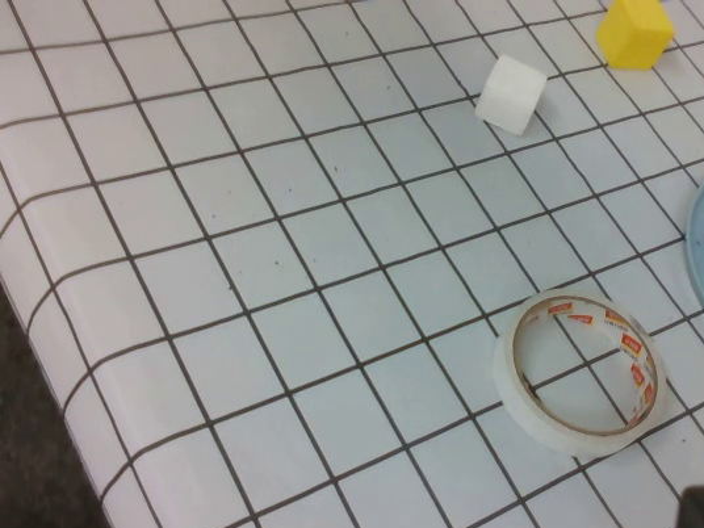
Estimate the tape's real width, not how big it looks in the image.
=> 9.0 cm
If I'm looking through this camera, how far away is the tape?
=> 45.6 cm
